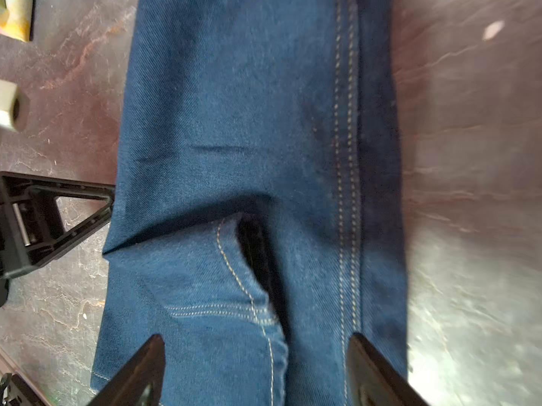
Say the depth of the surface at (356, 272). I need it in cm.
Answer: 14.8 centimeters.
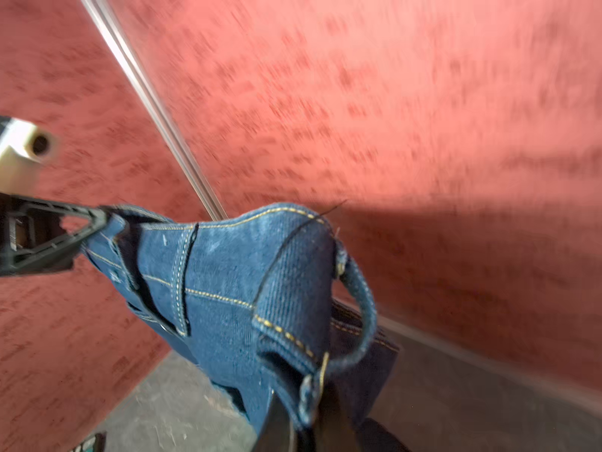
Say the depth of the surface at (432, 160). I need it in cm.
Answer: 29.2 centimeters.
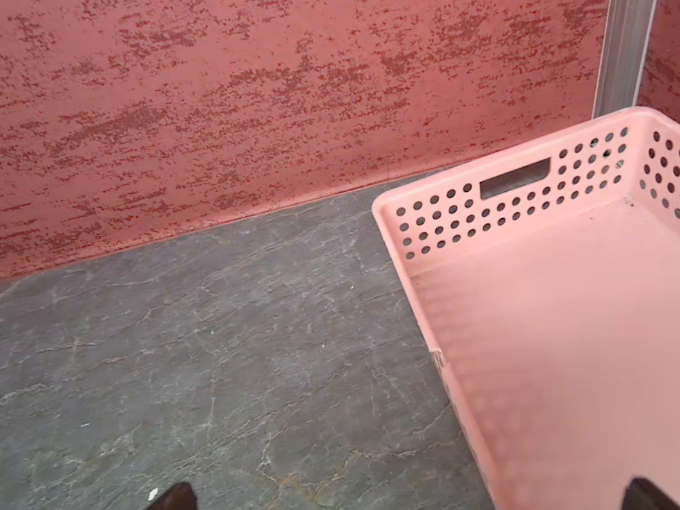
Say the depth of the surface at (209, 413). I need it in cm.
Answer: 35.3 centimeters.
